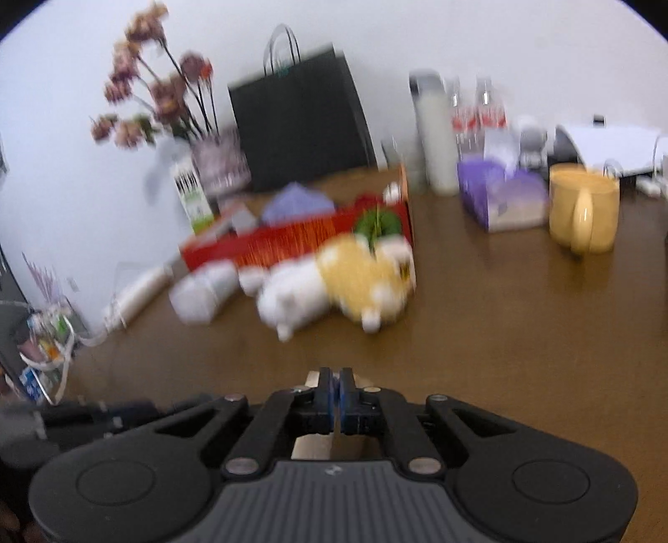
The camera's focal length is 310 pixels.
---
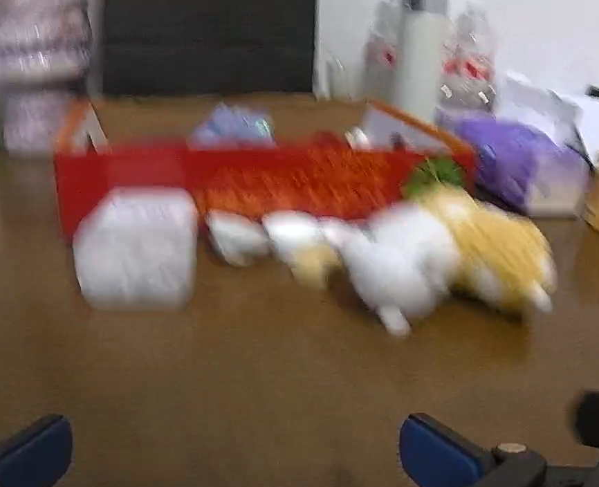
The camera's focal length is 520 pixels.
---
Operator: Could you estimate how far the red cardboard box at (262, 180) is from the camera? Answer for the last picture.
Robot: It's 36 cm away.
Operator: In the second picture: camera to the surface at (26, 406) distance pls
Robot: The camera is 20 cm from the surface at (26, 406).
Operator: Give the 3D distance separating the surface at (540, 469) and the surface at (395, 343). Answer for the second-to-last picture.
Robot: Best guess: 20 cm.
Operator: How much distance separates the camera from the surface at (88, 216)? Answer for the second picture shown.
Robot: The camera is 34 cm from the surface at (88, 216).
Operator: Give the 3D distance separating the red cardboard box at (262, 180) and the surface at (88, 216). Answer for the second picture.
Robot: ~12 cm
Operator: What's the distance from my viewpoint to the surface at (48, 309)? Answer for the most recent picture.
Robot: The camera is 27 cm from the surface at (48, 309).
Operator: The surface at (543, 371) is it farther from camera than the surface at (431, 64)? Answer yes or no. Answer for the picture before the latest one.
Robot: no
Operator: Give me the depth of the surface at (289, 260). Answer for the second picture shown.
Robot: Estimated at 34 cm.
